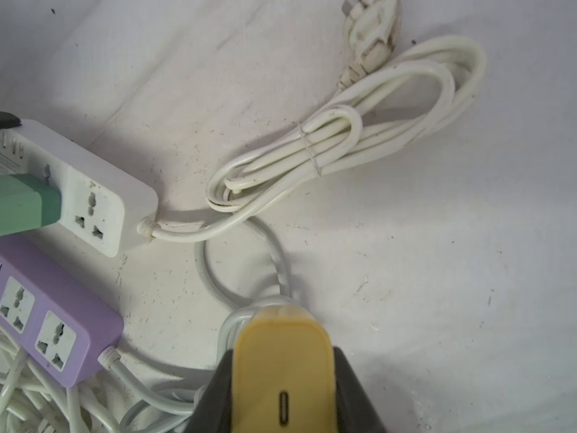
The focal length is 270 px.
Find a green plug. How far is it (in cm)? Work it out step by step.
Position in the image: (3, 211)
Endpoints: (1, 175), (7, 234)
Size in pixels = sqrt((7 - 1)^2 + (234 - 175)^2) = 59 px
Actual size ≈ 4.2 cm
Depth = focal length * actual size / size in pixels = 270 * 4.2 / 59 = 19.2 cm
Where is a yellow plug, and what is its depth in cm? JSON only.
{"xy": [283, 392], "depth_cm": 7.4}
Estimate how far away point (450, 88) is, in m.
0.15
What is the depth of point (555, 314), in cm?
15.7
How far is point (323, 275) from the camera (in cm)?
19.2
